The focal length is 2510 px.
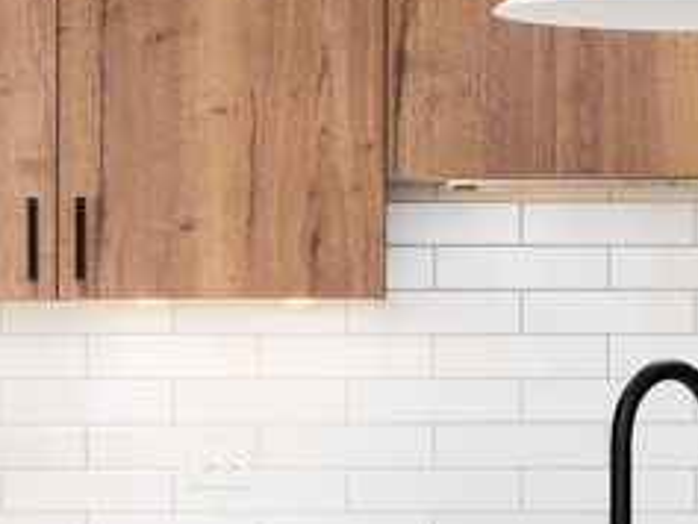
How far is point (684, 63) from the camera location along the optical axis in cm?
438

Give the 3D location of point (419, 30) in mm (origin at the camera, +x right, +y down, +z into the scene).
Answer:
(123, -401, 4341)

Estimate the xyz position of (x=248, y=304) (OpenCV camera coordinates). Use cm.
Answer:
(-19, 8, 476)

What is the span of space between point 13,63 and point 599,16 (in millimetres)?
1770

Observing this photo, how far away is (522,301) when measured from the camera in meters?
4.74

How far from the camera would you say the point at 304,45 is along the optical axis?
4.41m

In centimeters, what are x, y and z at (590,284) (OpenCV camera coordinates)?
(46, 4, 475)

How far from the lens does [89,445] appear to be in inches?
187

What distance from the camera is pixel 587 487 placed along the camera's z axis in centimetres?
474

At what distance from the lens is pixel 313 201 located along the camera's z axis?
4414mm

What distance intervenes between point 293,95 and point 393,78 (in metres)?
0.19

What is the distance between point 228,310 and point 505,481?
2.00ft

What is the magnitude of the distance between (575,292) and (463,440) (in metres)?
0.35

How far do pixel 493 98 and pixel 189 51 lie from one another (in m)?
0.54

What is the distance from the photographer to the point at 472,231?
4.75 m

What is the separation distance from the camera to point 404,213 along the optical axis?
474 cm

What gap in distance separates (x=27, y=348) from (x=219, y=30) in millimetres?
762

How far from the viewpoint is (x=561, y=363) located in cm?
474
